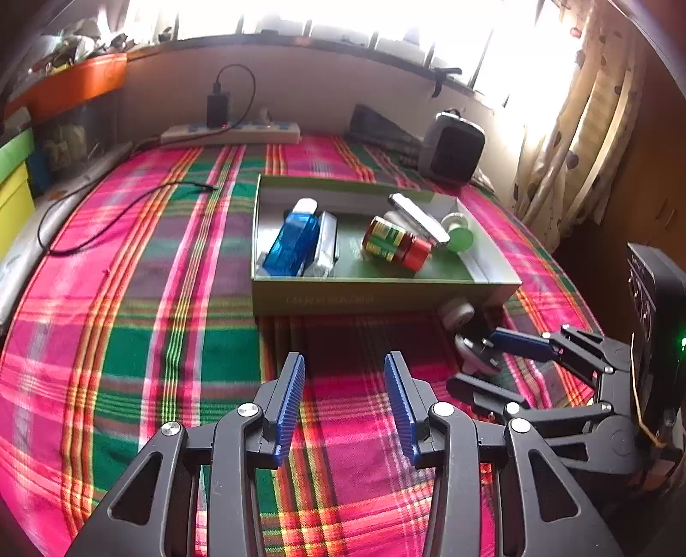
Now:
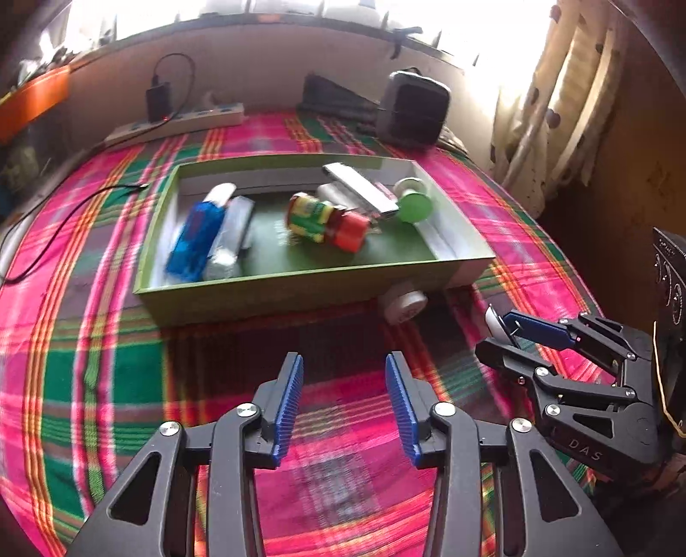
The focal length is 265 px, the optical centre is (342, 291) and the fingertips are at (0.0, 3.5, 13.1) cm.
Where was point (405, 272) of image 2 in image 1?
[454, 290]
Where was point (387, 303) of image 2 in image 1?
[445, 312]
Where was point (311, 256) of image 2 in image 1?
[380, 270]
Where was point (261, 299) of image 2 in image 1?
[348, 299]
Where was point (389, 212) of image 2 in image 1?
[445, 242]
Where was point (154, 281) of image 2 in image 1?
[254, 273]
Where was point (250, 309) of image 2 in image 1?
[338, 307]
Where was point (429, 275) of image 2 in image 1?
[475, 293]
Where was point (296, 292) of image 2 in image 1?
[375, 296]
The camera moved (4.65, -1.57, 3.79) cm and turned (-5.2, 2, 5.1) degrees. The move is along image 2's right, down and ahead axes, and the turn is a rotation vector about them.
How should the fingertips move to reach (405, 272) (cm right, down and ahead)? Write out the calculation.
In image 1: (454, 290)
Lens distortion: too large to triangulate
Depth ≈ 15.9 cm
Right of the camera = (x − centre x) × depth ÷ focal length = (405 − 342) × 15.9 ÷ 265 = 3.8 cm
Down from the camera = (y − centre y) × depth ÷ focal length = (272 − 291) × 15.9 ÷ 265 = -1.1 cm
Offset = (right, down, depth) − fingertips = (3.8, -1.1, 15.9) − (0.0, 3.5, 13.1) = (3.8, -4.6, 2.8) cm
Would the fingertips close on that exact spot? no
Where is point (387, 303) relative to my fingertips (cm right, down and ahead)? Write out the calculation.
In image 1: (445, 312)
Lens distortion: too large to triangulate
Depth ≈ 15.8 cm
Right of the camera = (x − centre x) × depth ÷ focal length = (387 − 342) × 15.8 ÷ 265 = 2.7 cm
Down from the camera = (y − centre y) × depth ÷ focal length = (303 − 291) × 15.8 ÷ 265 = 0.7 cm
Offset = (right, down, depth) − fingertips = (2.7, 0.7, 15.8) − (0.0, 3.5, 13.1) = (2.7, -2.8, 2.7) cm
Would the fingertips close on that exact spot? no
